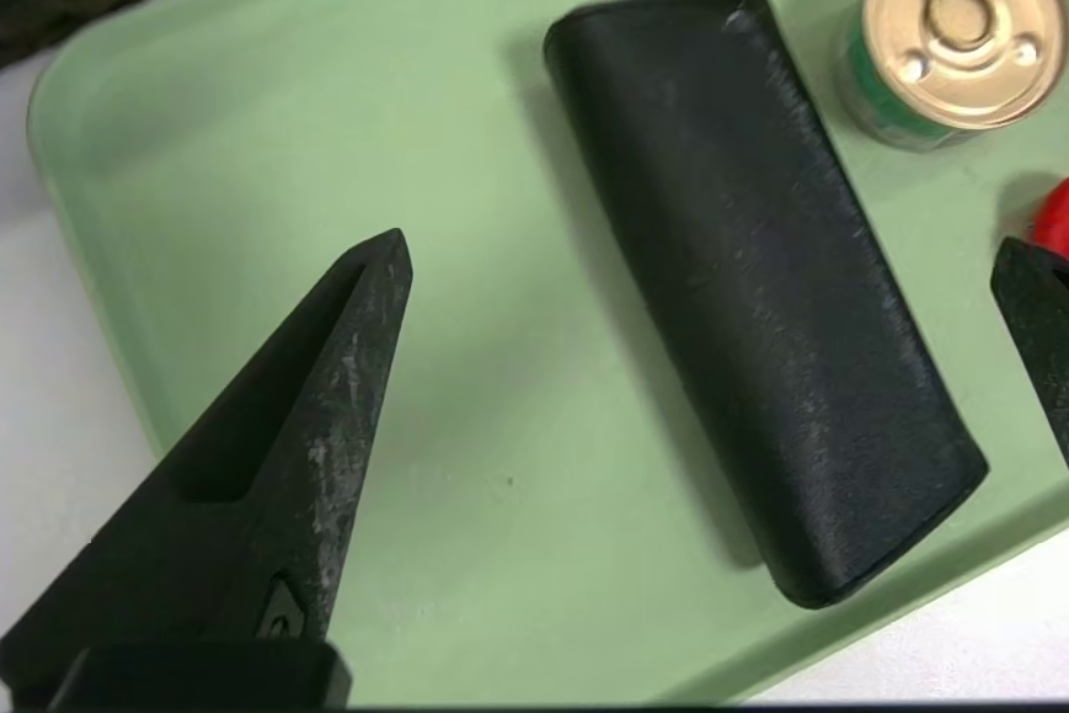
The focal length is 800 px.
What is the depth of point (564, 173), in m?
0.259
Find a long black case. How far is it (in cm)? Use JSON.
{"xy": [757, 278], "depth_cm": 22.2}
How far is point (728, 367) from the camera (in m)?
0.219
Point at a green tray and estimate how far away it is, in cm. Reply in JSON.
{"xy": [444, 522], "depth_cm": 24.3}
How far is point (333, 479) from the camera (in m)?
0.090
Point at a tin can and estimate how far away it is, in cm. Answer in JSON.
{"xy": [961, 31], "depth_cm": 23.9}
